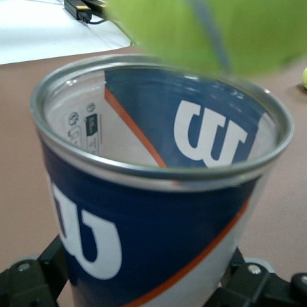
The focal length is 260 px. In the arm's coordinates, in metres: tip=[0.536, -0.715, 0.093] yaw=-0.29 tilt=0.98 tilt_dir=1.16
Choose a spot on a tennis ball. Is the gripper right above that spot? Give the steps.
Tennis ball: pixel (236, 22)
Spot straight below the gripper: (133, 304)
Offset right in the picture ≈ 0.018 m
Offset up in the picture ≈ 0.024 m
Picture right, in the arm's axes = (cos(yaw), sin(yaw)) = (cos(-0.29), sin(-0.29)) = (0.958, -0.286)
Picture up, in the arm's axes = (-sin(yaw), cos(yaw)) = (0.286, 0.958)
Move = offset right × picture right + offset up × picture up = 0.018 × (0.958, -0.286) + 0.024 × (0.286, 0.958) = (0.024, 0.018) m
Target = tip + move = (0.536, -0.715) + (0.024, 0.018) = (0.560, -0.697) m
Length of the move = √(0.024² + 0.018²) = 0.030 m
Lined up (within 0.02 m)? 0.030 ≥ 0.02, so no
